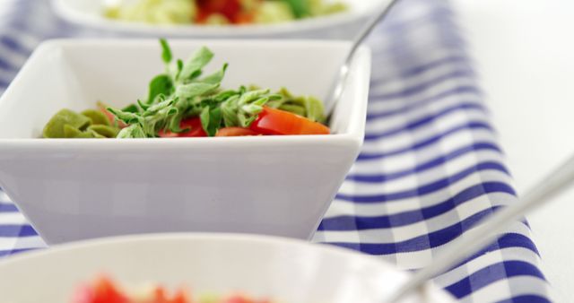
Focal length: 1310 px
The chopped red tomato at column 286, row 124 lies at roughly 556 millimetres from the camera.
